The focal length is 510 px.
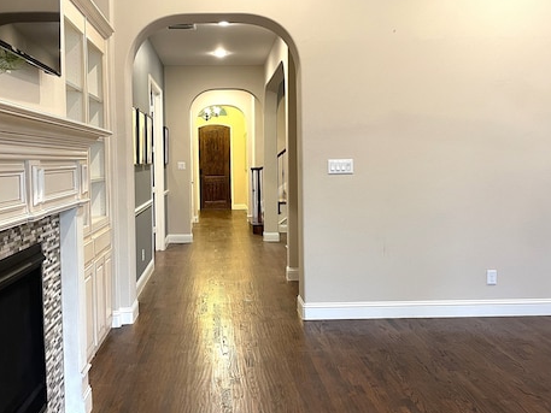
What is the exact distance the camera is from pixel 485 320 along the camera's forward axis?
4.04m

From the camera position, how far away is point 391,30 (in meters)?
3.90

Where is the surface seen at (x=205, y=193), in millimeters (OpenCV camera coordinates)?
(-1922, -367, 13900)

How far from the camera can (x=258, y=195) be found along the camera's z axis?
30.0ft

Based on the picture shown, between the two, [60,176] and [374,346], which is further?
[374,346]

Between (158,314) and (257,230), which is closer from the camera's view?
(158,314)

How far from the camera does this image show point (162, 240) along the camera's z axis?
744 centimetres

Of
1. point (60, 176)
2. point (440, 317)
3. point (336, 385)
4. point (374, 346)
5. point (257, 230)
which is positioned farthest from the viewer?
point (257, 230)

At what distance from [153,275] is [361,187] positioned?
2.76 meters

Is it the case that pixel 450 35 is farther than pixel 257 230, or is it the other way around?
pixel 257 230

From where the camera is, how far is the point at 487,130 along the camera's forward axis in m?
4.05

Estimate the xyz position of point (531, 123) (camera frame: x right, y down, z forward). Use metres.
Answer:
(1.95, -0.64, 4.08)

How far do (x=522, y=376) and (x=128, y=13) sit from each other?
11.5ft

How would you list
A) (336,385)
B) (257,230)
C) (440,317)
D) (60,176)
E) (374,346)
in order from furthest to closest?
1. (257,230)
2. (440,317)
3. (374,346)
4. (336,385)
5. (60,176)

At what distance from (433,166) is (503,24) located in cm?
120

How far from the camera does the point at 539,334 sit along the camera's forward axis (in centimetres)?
377

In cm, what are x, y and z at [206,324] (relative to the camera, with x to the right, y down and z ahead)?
(-52, 89, 387)

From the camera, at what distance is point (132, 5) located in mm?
3690

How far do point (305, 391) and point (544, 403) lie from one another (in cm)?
117

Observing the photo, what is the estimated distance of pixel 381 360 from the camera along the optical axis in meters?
3.22

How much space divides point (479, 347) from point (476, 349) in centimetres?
6

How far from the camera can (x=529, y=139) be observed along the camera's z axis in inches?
161

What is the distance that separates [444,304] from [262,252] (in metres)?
3.34
